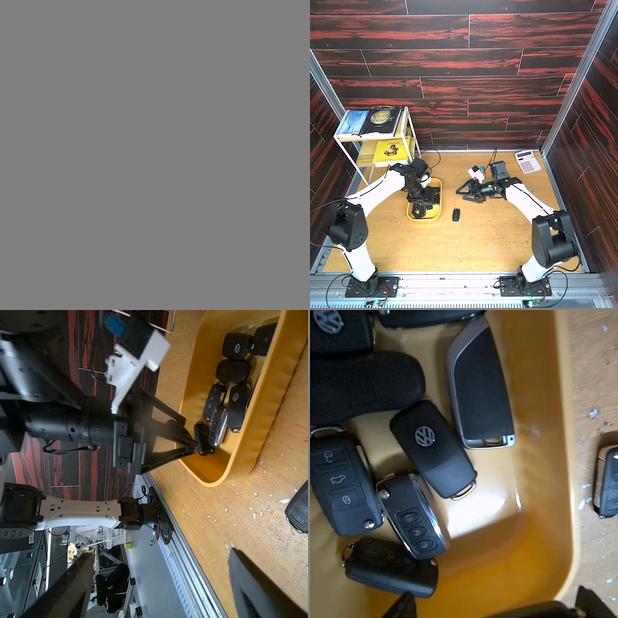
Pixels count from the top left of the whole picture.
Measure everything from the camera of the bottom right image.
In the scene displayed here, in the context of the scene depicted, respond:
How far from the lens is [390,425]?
0.484ft

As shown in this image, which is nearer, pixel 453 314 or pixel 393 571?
pixel 453 314

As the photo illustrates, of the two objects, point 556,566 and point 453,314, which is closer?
point 453,314

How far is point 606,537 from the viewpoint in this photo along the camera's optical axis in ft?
0.731

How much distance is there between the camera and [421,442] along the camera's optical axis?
0.148 metres

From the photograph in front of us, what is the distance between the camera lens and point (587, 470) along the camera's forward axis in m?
0.194

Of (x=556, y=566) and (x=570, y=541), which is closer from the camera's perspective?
(x=570, y=541)

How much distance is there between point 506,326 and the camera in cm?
14.0

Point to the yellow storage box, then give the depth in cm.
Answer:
[562, 446], 11.5 cm

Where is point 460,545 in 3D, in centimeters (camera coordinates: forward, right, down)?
(19.5, -0.2, 6.8)

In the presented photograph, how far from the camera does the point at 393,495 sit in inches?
6.12

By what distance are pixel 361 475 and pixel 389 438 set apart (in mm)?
29

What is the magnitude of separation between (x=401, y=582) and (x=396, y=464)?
0.080 metres

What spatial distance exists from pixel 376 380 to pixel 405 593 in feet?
0.347

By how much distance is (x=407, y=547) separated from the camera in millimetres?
172

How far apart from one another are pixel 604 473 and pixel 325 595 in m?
0.217

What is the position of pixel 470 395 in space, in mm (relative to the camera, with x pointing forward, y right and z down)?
(147, 5, -41)

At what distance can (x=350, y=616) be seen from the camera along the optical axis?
14.8 cm
